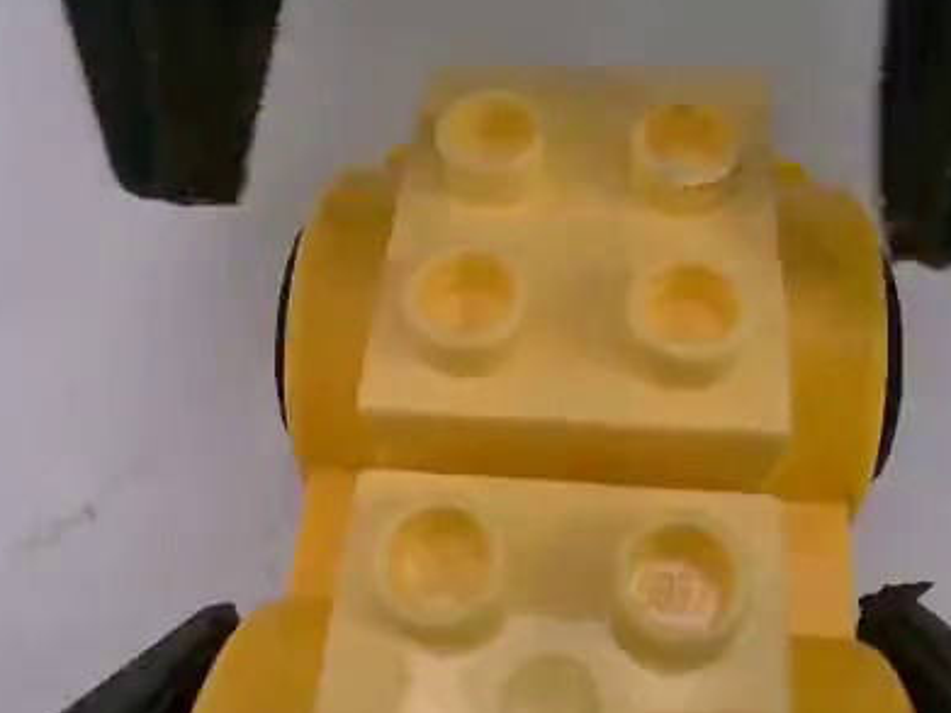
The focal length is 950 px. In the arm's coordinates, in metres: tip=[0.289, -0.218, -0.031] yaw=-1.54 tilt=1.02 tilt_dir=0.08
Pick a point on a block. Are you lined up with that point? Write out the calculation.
Block: pixel (553, 689)
Going straight down, the gripper lands at: (553, 653)
Gap right in the picture ≈ 0.003 m
Gap up in the picture ≈ -0.009 m
Picture right, in the arm's axes = (cos(yaw), sin(yaw)) = (cos(-1.54), sin(-1.54)) = (0.031, -1.000)
Picture up, in the arm's axes = (-sin(yaw), cos(yaw)) = (1.000, 0.031)
Move = gap right * picture right + gap up * picture up = 0.003 * (0.031, -1.000) + (-0.009) * (1.000, 0.031) = (-0.009, -0.003) m
New position = tip + move = (0.289, -0.218) + (-0.009, -0.003) = (0.280, -0.221) m
Distance to move = sqrt((-0.009)^2 + (-0.003)^2) = 0.009 m
Lined up (within 0.02 m)? 0.009 < 0.02, so yes
